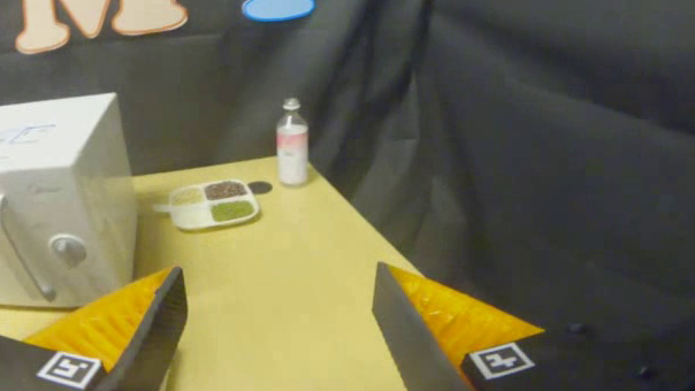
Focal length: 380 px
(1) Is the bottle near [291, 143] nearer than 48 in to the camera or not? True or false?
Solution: true
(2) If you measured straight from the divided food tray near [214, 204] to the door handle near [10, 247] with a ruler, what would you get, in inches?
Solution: 15.7 in
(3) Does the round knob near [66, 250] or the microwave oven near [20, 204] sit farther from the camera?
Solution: the round knob
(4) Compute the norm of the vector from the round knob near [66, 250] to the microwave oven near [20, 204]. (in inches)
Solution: 3.0 in
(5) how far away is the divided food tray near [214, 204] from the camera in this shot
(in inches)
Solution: 25.3 in
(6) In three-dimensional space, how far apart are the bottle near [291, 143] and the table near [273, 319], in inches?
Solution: 14.9 in
